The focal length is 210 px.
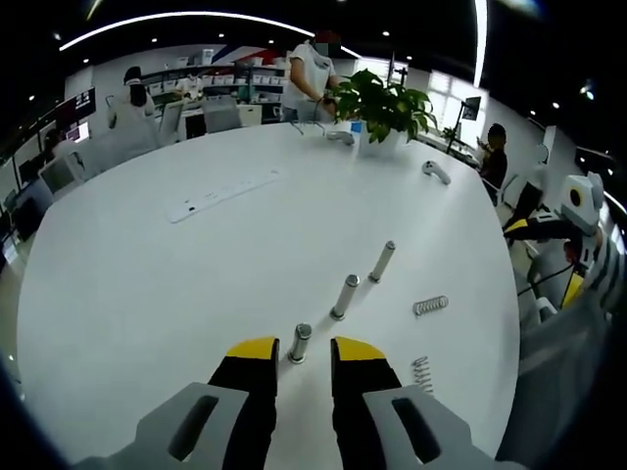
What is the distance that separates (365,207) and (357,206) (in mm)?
18

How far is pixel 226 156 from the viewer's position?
0.538 meters

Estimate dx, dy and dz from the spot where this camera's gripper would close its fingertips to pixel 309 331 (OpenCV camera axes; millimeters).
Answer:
(-4, 1, 17)

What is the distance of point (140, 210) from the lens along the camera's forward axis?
0.303 meters

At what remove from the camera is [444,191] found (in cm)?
56.3

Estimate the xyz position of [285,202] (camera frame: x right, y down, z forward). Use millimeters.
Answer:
(-42, -75, 365)

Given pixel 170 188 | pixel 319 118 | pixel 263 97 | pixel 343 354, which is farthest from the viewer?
pixel 263 97

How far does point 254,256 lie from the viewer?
0.838 feet

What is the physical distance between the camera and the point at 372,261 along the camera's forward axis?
272 mm

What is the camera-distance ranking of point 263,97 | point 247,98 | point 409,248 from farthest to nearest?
point 263,97
point 247,98
point 409,248

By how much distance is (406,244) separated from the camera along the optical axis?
313 mm

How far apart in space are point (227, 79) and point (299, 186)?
5901 millimetres

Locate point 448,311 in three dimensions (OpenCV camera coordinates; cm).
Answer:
(18.2, 8.9, 21.6)

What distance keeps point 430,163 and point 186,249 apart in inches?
32.14

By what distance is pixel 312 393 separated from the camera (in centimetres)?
14.2

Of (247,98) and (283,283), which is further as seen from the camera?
(247,98)

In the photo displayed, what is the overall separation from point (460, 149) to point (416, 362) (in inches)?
137.35

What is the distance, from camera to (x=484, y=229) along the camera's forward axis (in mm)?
416

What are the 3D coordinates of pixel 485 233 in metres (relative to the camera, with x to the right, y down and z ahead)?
(0.465, -0.028, 0.400)

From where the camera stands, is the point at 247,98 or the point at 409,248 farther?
the point at 247,98

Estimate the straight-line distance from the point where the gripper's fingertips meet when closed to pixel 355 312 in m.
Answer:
0.106

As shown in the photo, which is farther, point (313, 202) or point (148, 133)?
point (148, 133)

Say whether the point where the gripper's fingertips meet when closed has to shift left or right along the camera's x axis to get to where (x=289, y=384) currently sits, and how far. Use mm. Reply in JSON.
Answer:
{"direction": "left", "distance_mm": 20}

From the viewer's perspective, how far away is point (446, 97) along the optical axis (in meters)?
3.444

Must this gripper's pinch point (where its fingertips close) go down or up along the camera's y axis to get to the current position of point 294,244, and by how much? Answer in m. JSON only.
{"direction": "up", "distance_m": 0.058}

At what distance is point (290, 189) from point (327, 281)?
234 mm

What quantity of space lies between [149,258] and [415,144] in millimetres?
1685
